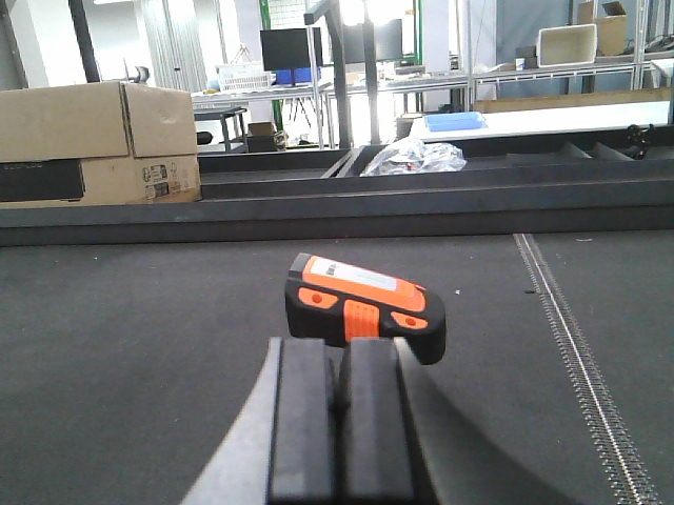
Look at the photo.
Question: Depth estimate for pixel (169, 130), please. Give it in cm. Roughly is fine.
Answer: Roughly 107 cm.

Question: Say the depth of pixel (91, 431). Give it in cm. Roughly is fine.
Answer: Close to 48 cm.

Question: Depth estimate for pixel (331, 27), please. Give it in cm. Roughly is fine.
Answer: About 177 cm from the camera.

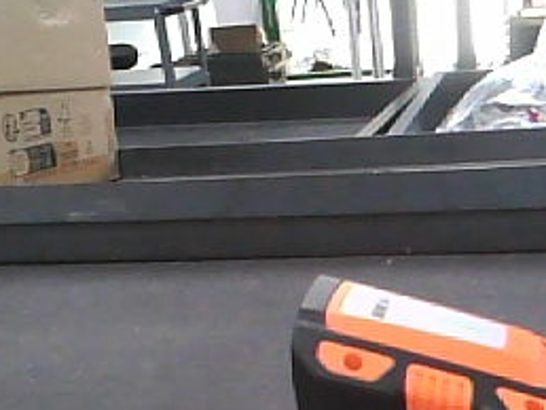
Question: Depth estimate for pixel (30, 17), please. Give it in cm. Roughly is fine.
Answer: Roughly 108 cm.

Question: Say the depth of pixel (138, 311). Give it in cm. Roughly is fine.
Answer: Close to 86 cm.

Question: Depth estimate for pixel (98, 305), please. Give it in cm. Roughly is fine.
Answer: About 88 cm from the camera.

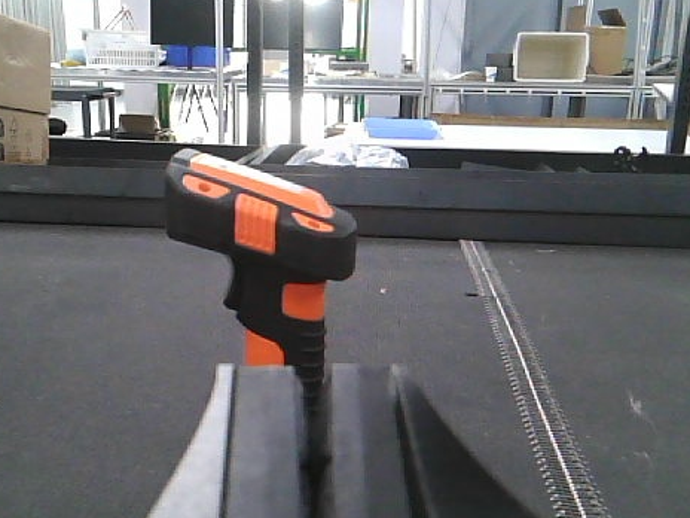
Question: Depth estimate for pixel (24, 101), please. Give it in cm. Roughly is fine.
Answer: Roughly 111 cm.

Question: Say the depth of pixel (31, 274). Give it in cm. Roughly is fine.
Answer: Close to 75 cm.

Question: Depth estimate for pixel (433, 362), please. Give it in cm. Roughly is fine.
Answer: About 58 cm from the camera.

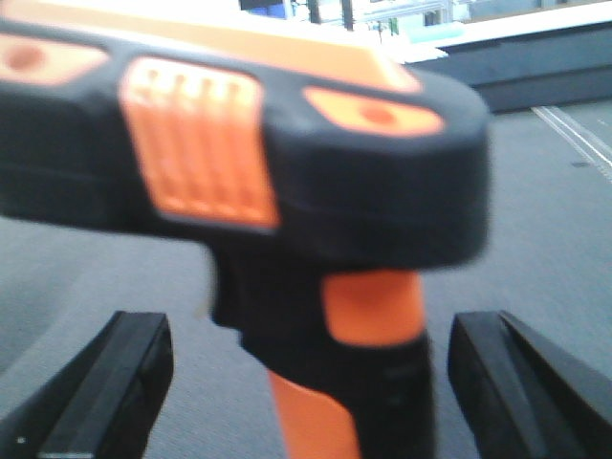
Question: Depth estimate for pixel (304, 178), please. Give it in cm. Roughly is fine.
Answer: Roughly 7 cm.

Question: Say the depth of pixel (271, 334). Give it in cm. Roughly is fine.
Answer: Close to 10 cm.

Question: Depth estimate for pixel (378, 196), please. Give it in cm. Roughly is fine.
Answer: About 7 cm from the camera.

